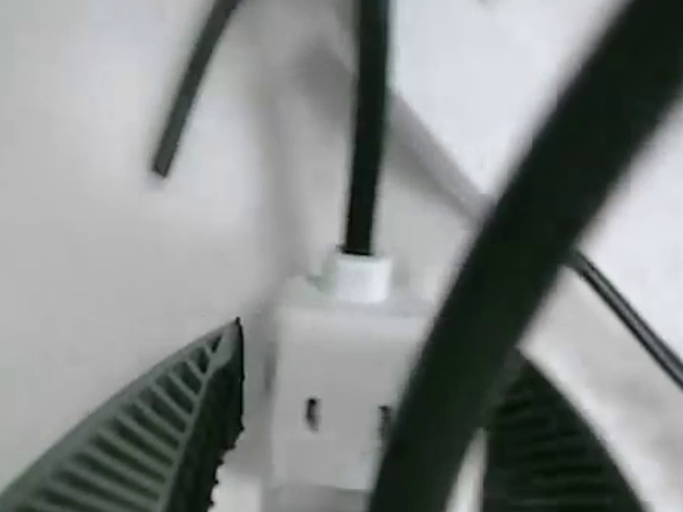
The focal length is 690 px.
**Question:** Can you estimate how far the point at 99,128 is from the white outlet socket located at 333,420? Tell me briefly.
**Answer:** Best guess: 83mm.

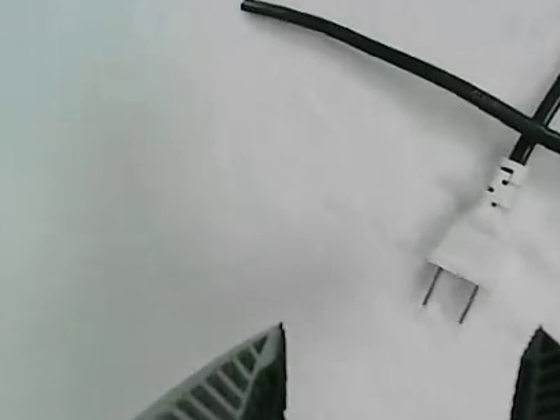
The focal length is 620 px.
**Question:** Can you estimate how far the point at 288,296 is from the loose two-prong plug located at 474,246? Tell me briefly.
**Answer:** Best guess: 75mm.

